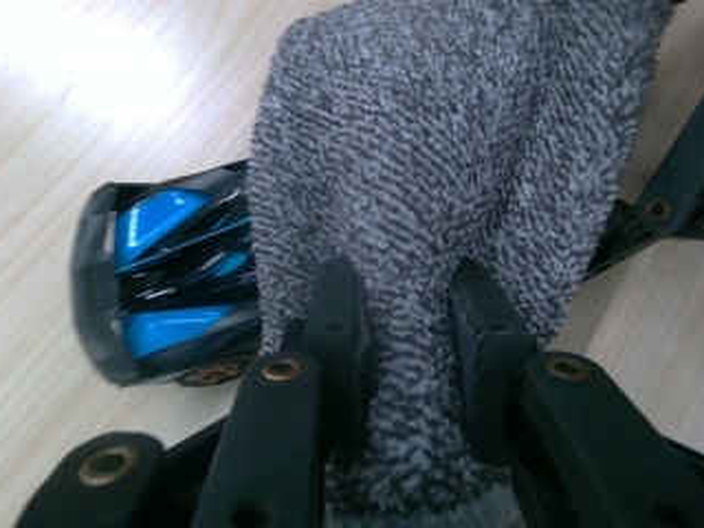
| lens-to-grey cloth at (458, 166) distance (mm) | 92 |
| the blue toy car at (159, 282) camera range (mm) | 146 |
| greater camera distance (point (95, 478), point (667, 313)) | point (667, 313) |
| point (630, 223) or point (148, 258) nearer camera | point (630, 223) |
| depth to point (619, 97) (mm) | 94 |
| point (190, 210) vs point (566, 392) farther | point (190, 210) |
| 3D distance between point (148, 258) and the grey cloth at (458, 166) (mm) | 102 |
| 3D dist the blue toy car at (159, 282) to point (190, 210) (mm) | 25 |
